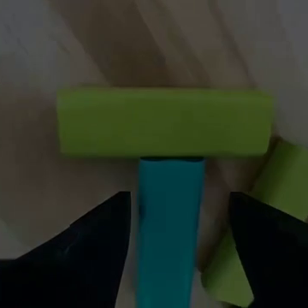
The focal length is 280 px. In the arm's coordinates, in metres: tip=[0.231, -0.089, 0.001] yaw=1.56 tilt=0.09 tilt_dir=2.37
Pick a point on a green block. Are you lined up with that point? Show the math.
Green block: at (165, 122)
Where the gripper would land: (180, 203)
Error right in the image ≈ -0.007 m
Error up in the image ≈ 0.033 m
Image right, in the arm's axes = (cos(yaw), sin(yaw)) = (cos(1.56), sin(1.56)) = (0.011, 1.000)
Image up, in the arm's axes = (-sin(yaw), cos(yaw)) = (-1.000, 0.011)
Move = error right × image right + error up × image up = -0.007 × (0.011, 1.000) + 0.033 × (-1.000, 0.011) = (-0.033, -0.007) m
Goal = tip + move = (0.231, -0.089) + (-0.033, -0.007) = (0.198, -0.096) m
Distance to move = √((-0.033)² + (-0.007)²) = 0.034 m
Lined up (within 0.02 m)? 0.034 ≥ 0.02, so no
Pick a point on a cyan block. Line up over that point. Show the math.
Cyan block: at (170, 224)
Where the gripper would land: (180, 203)
Error right in the image ≈ -0.004 m
Error up in the image ≈ -0.008 m
Image right, in the arm's axes = (cos(yaw), sin(yaw)) = (cos(1.56), sin(1.56)) = (0.011, 1.000)
Image up, in the arm's axes = (-sin(yaw), cos(yaw)) = (-1.000, 0.011)
Move = error right × image right + error up × image up = -0.004 × (0.011, 1.000) + (-0.008) × (-1.000, 0.011) = (0.008, -0.004) m
Goal = tip + move = (0.231, -0.089) + (0.008, -0.004) = (0.239, -0.093) m
Distance to move = √(0.008² + (-0.004)²) = 0.009 m
Lined up before the move (within 0.02 m)? 0.009 < 0.02, so yes
